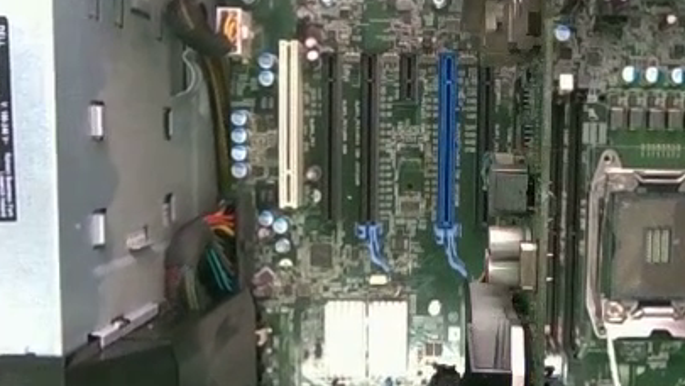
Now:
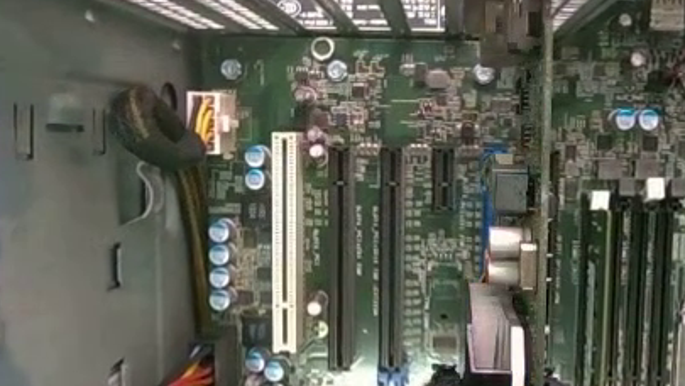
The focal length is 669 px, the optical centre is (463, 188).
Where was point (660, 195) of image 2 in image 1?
[569, 87]
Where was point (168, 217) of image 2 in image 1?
[201, 103]
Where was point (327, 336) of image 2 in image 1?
[320, 201]
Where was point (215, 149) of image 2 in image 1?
[237, 50]
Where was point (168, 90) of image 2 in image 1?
[201, 8]
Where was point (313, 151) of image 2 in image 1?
[310, 56]
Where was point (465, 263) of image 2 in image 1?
[426, 144]
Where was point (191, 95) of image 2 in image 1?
[220, 10]
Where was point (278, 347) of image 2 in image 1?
[283, 204]
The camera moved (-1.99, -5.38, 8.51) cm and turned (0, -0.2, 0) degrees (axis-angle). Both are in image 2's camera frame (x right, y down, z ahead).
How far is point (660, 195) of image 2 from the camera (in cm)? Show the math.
In image 1: (569, 87)
Lens distortion: small
Without the rotation = (569, 87) rotated by (0, 0.2, 0) degrees = (571, 87)
Shift in y = 87 - 195 = -108 px
Pixels from centre = 87 - 188 = -101 px
Depth = (focal length * move down - pixels from centre * move ahead) / shift = (669 * (-5.38) - (-101) * 8.51) / (-108) = (-3599.22 - (-859.51)) / (-108) = -2739.71 / (-108) = 25.4 cm
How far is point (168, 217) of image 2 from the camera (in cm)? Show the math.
In image 1: (201, 103)
Lens distortion: small
Without the rotation = (201, 103) rotated by (0, 0.2, 0) degrees = (204, 103)
Shift in y = 103 - 217 = -114 px
Pixels from centre = 103 - 188 = -85 px
Depth = (focal length * move down - pixels from centre * move ahead) / shift = (669 * (-5.38) - (-85) * 8.51) / (-114) = (-3599.22 - (-723.35)) / (-114) = -2875.87 / (-114) = 25.2 cm
